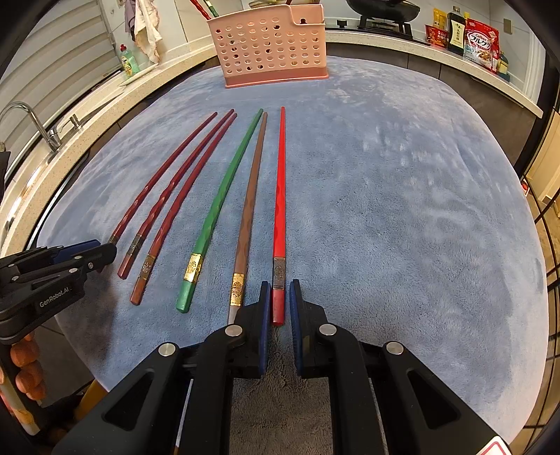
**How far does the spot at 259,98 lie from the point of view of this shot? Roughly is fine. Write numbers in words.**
Twenty-seven centimetres

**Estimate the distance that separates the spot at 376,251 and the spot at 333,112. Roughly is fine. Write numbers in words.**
Eighteen centimetres

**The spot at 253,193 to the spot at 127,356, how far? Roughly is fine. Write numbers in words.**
Sixteen centimetres

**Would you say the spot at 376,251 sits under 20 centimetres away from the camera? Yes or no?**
Yes

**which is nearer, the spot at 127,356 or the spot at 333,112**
The spot at 127,356

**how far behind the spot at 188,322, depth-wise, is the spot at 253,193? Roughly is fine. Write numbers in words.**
Five centimetres

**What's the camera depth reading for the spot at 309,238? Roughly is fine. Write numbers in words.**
Fourteen centimetres

